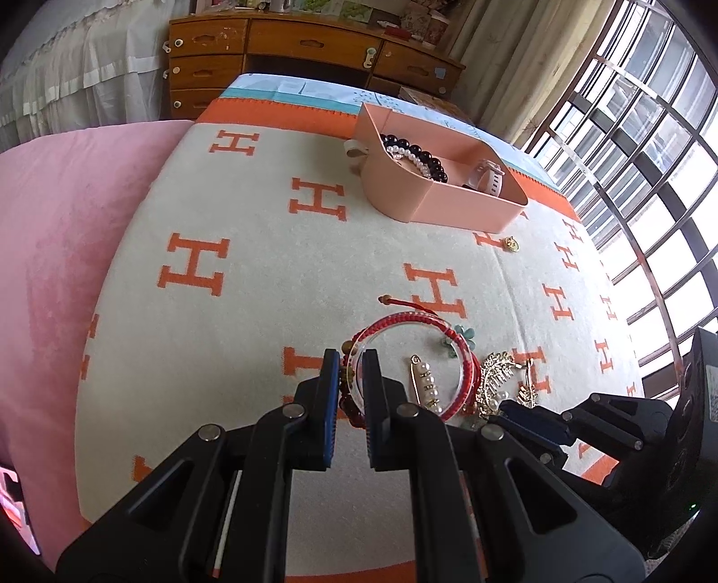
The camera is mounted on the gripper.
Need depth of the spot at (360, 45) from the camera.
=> Approximately 74.0 centimeters.
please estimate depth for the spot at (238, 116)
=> Approximately 26.7 centimeters.
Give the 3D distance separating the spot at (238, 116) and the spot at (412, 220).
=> Approximately 23.9 centimeters.
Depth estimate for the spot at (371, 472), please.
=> Approximately 12.8 centimeters.
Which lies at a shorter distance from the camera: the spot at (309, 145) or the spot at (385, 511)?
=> The spot at (385, 511).
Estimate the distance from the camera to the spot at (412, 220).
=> Approximately 23.7 centimeters.
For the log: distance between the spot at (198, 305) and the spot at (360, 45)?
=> Approximately 107.4 centimeters.
